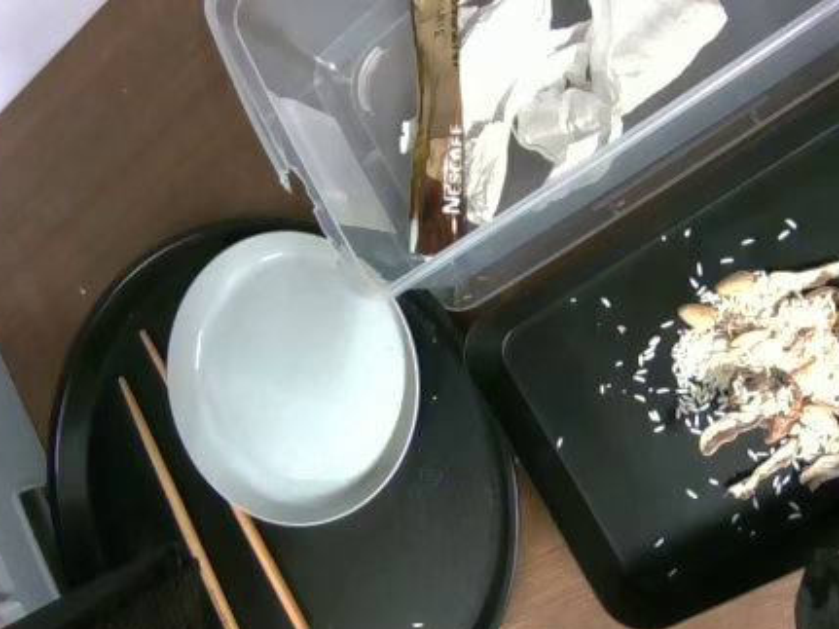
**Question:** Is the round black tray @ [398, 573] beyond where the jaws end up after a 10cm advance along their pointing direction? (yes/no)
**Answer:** Yes

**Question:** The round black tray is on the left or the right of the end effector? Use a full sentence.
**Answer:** To reach the round black tray, the hand has to go left.

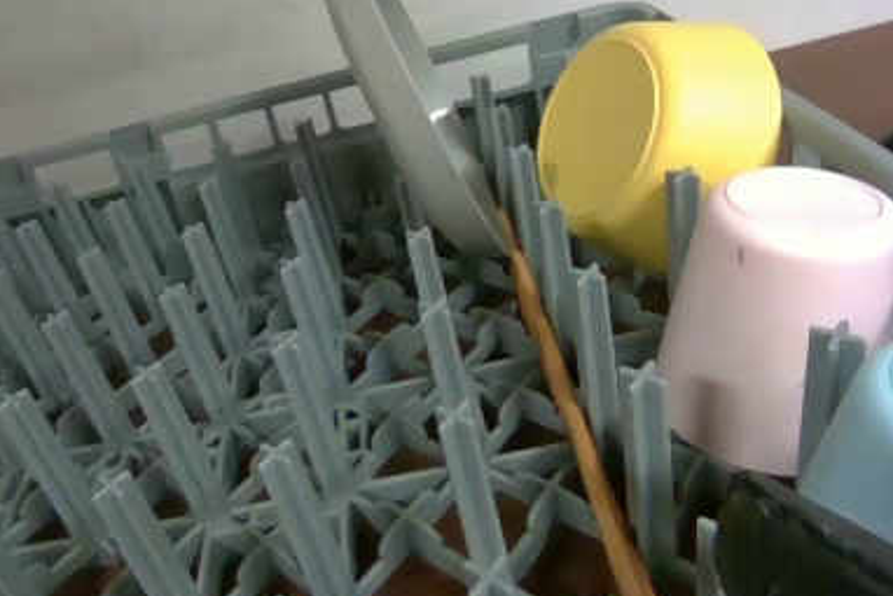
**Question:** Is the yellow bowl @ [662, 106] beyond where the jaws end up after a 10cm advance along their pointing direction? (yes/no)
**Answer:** Yes

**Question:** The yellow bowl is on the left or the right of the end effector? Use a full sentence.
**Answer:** To reach the yellow bowl, the hand has to go right.

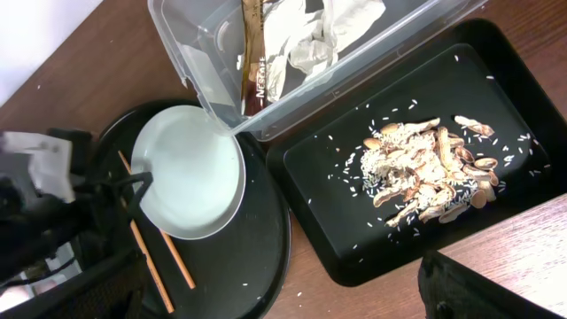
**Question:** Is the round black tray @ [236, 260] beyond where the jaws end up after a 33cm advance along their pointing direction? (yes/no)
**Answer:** No

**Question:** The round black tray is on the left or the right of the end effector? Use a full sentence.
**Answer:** To reach the round black tray, the hand has to go left.

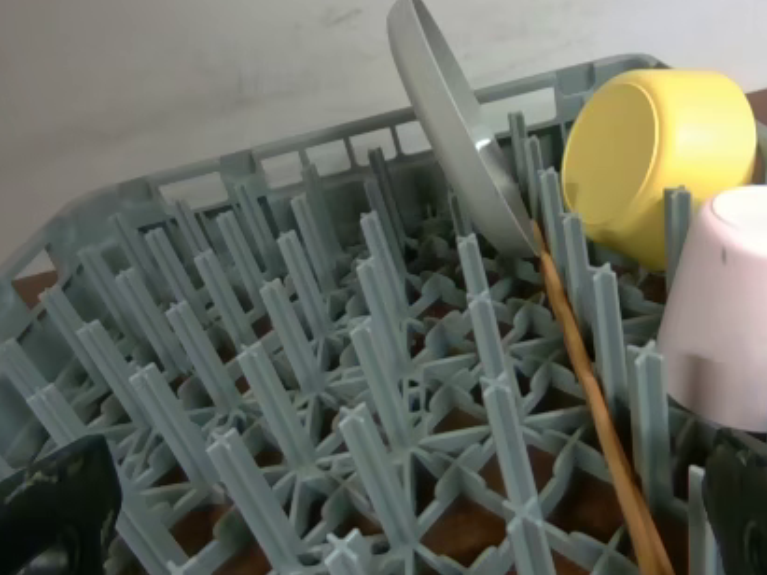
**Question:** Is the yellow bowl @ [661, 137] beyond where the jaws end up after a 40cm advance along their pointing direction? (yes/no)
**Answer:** No

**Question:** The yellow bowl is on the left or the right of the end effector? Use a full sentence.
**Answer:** To reach the yellow bowl, the hand has to go right.

